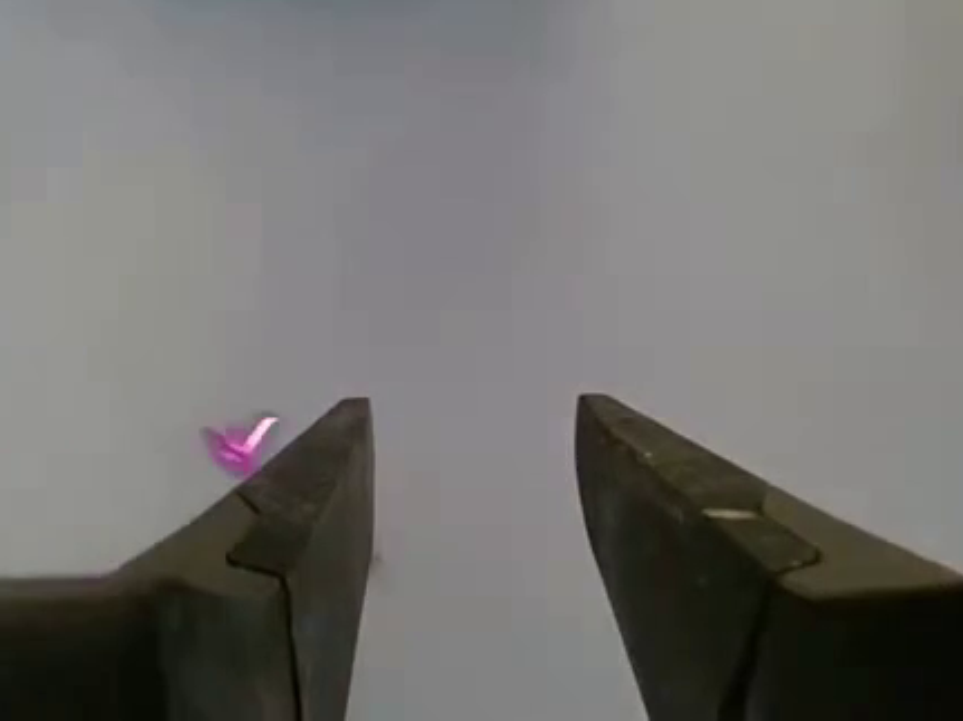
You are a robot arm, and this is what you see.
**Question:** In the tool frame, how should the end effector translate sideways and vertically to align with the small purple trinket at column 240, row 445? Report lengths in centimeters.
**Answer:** left by 6.3 centimeters, then down by 6.3 centimeters

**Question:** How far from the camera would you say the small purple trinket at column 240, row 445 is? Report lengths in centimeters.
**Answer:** 23.2 centimeters

